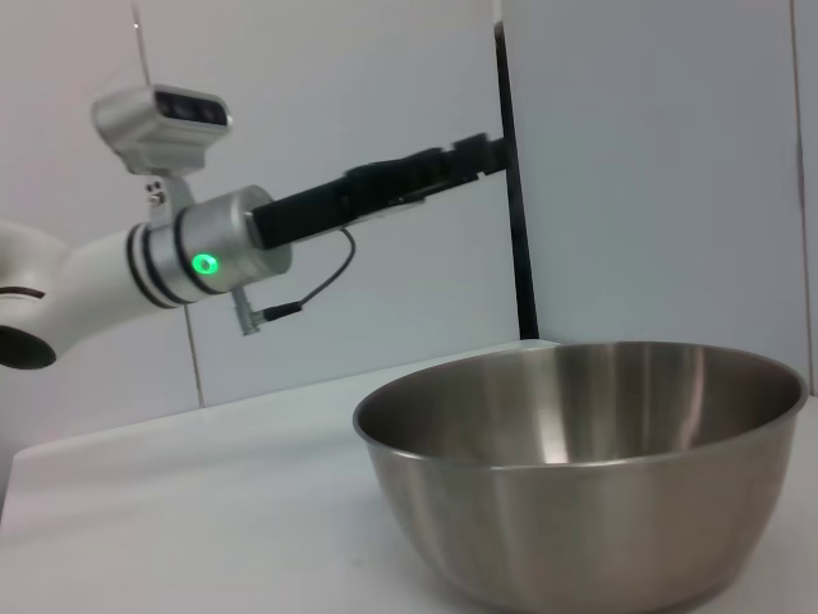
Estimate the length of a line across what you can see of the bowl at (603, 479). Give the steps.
Real span ≈ 17.4 cm
Opposite edges: (378, 478), (782, 478)
Span in pixels = 782 - 378 = 404 px
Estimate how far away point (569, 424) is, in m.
0.482
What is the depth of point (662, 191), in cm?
73.2
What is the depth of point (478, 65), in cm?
90.6
